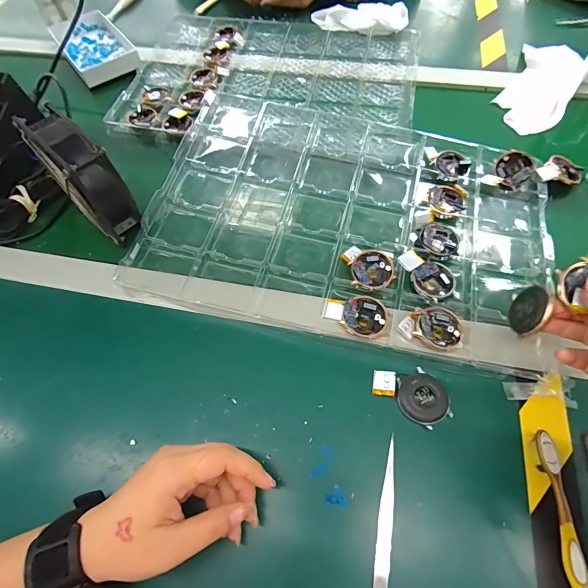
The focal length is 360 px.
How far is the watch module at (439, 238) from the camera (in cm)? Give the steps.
Edges: (419, 231), (458, 249)
Actual span ≈ 4.8 cm
Span in pixels = √((458 − 419)² + (249 − 231)²) = 43 px
Depth = focal length × actual span / span in pixels = 360 × 4.8 / 43 = 40.2 cm
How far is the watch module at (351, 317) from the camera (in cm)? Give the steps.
Edges: (325, 307), (387, 322)
Actual span ≈ 6.4 cm
Span in pixels = √((387 − 325)² + (322 − 307)²) = 64 px
Depth = focal length × actual span / span in pixels = 360 × 6.4 / 64 = 36.0 cm
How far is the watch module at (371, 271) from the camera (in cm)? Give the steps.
Edges: (340, 256), (393, 256)
Actual span ≈ 5.7 cm
Span in pixels = 393 − 340 = 53 px
Depth = focal length × actual span / span in pixels = 360 × 5.7 / 53 = 38.7 cm
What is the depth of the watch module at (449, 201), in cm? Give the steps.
Edges: (426, 198), (466, 198)
Actual span ≈ 4.7 cm
Span in pixels = 466 − 426 = 40 px
Depth = focal length × actual span / span in pixels = 360 × 4.7 / 40 = 42.3 cm
